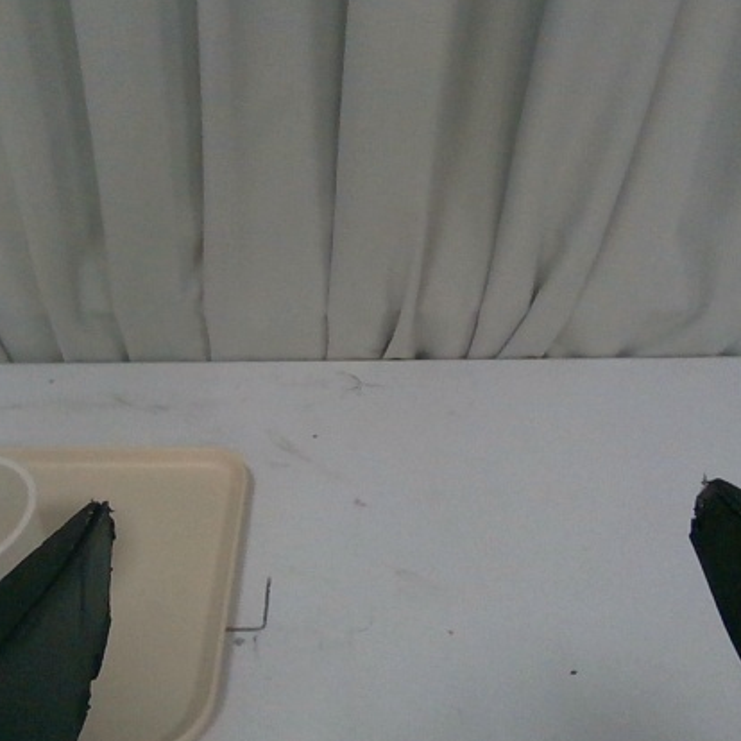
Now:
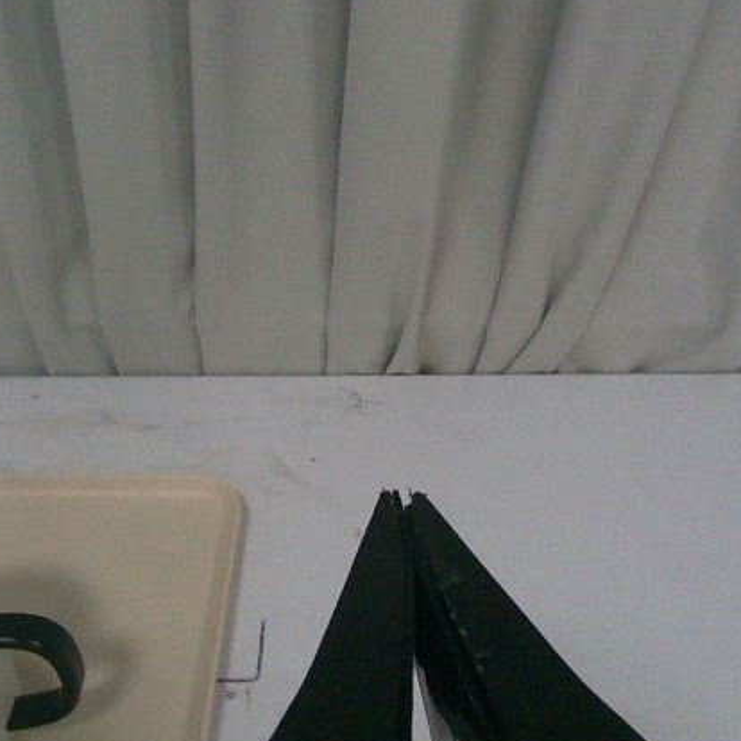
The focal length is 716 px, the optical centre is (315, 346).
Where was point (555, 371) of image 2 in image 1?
[545, 355]
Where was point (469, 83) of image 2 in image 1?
[458, 81]
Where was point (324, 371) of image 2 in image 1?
[325, 356]
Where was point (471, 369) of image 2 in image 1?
[464, 354]
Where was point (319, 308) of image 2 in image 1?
[320, 295]
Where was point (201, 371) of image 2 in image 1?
[208, 356]
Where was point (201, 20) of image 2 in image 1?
[209, 24]
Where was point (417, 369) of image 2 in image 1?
[413, 354]
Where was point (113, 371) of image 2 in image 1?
[125, 357]
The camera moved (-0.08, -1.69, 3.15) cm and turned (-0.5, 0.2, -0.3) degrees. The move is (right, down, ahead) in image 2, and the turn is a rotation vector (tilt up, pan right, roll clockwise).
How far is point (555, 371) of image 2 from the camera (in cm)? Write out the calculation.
Match in image 1: (545, 355)
Lens distortion: small
Corrected for the turn = (545, 355) rotated by (0.5, -0.2, 0.3) degrees = (542, 350)
Disparity in y = 350 − 371 = -21 px
Pixels from centre = 350 − 346 = 4 px
Depth = (focal length × move down − pixels from centre × move ahead) ÷ disparity = (716 × (-1.69) − 4 × 3.15) ÷ (-21) = (-1210.04 − 12.6) ÷ (-21) = -1222.64 ÷ (-21) = 58.2 cm
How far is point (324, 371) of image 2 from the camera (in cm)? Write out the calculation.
Match in image 1: (325, 356)
Lens distortion: small
Corrected for the turn = (325, 356) rotated by (0.5, -0.2, 0.3) degrees = (322, 350)
Disparity in y = 350 − 371 = -21 px
Pixels from centre = 350 − 346 = 4 px
Depth = (focal length × move down − pixels from centre × move ahead) ÷ disparity = (716 × (-1.69) − 4 × 3.15) ÷ (-21) = (-1210.04 − 12.6) ÷ (-21) = -1222.64 ÷ (-21) = 58.2 cm
